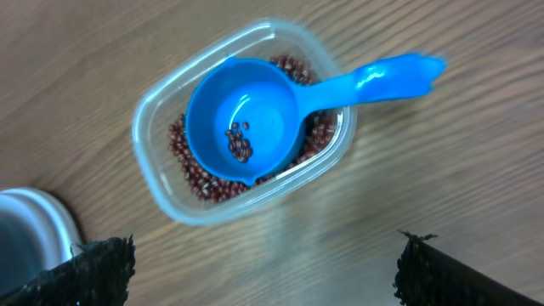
**Question:** For a student exercise: find the displacement, in the gripper frame, from the fingertips to the small blue scoop. Measure in centimeters. No need to be exact. Digits only. Positive means left and up and forward.
**Answer:** (+2, +2, +16)

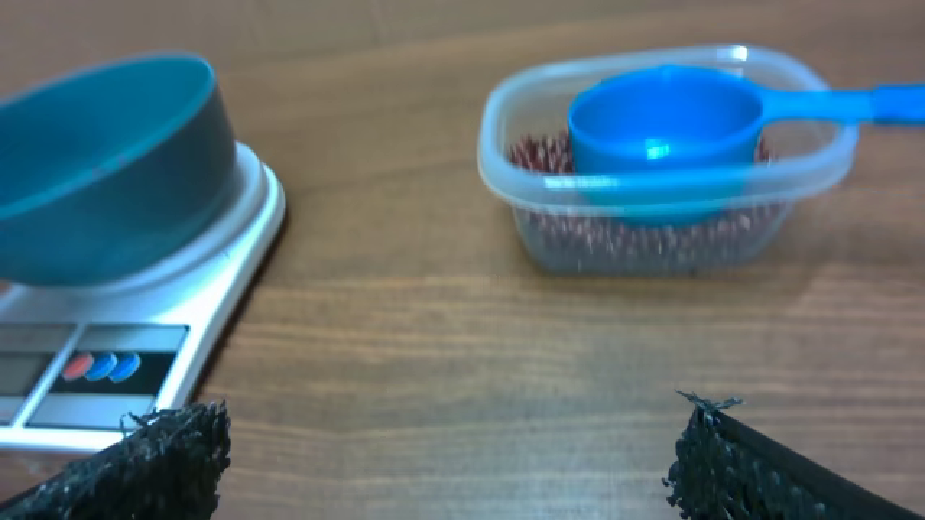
**Question:** For a student exercise: find the displacement, in the gripper frame, from the fingertips to the blue bowl at x=117, y=136. Measure in centimeters. No need to be exact. Digits only. Count left and up and forward as positive.
**Answer:** (+24, +1, +26)

